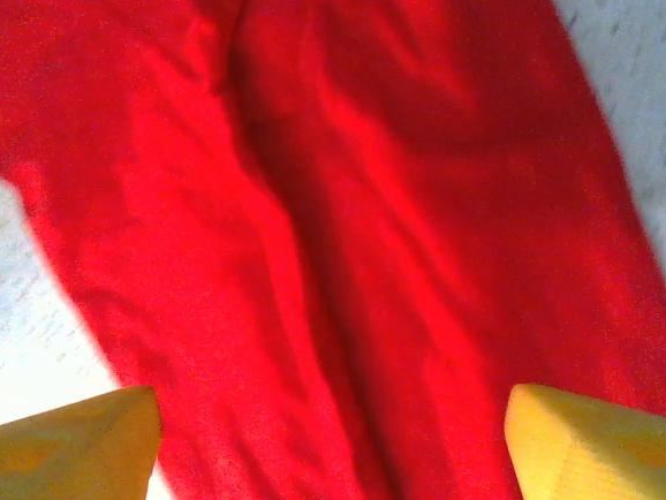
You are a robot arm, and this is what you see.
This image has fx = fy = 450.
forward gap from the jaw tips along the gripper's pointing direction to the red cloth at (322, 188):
3.2 in
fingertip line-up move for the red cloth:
0.1 in to the left / 0.8 in up
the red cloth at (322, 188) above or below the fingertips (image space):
above
